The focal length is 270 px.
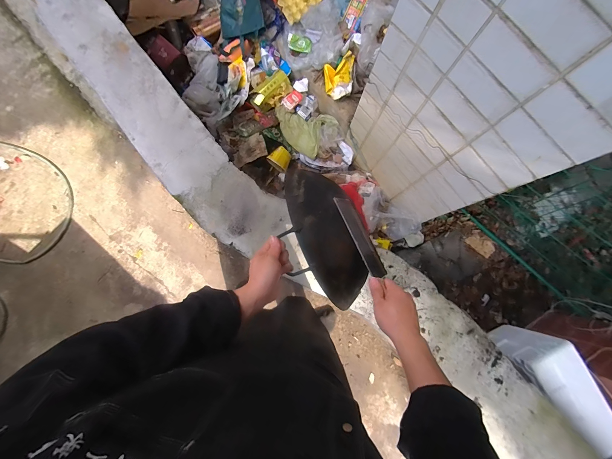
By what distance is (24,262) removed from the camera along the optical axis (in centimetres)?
145.0

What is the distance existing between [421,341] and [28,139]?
2330mm

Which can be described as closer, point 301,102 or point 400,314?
point 400,314

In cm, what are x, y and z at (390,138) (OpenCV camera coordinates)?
(39.9, -43.0, 126.6)

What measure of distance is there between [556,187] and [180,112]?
1.919 metres

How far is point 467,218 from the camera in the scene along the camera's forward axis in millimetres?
1649

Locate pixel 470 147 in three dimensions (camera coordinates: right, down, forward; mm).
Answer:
(564, -283, 918)

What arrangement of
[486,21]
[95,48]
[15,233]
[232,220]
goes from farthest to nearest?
[15,233] > [95,48] > [232,220] > [486,21]

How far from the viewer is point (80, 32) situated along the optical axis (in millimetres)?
1098

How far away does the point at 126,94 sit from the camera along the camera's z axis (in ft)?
3.409

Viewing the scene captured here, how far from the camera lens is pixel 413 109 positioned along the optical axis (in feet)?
3.346

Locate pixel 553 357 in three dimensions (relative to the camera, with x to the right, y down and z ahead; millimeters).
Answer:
(1045, 541, 1127)

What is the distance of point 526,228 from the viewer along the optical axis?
1609 mm

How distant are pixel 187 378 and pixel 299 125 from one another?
1547 millimetres

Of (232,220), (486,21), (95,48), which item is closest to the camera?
(486,21)

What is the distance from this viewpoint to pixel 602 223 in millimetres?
1660

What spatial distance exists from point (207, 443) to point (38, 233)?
188.0 centimetres

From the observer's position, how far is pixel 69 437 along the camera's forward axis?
19.7 cm

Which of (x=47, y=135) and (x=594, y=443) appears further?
(x=47, y=135)

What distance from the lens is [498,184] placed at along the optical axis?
2.971ft

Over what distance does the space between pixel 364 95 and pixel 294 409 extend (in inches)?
48.35

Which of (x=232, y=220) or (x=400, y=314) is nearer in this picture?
(x=400, y=314)

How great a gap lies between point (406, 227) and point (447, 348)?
742 millimetres
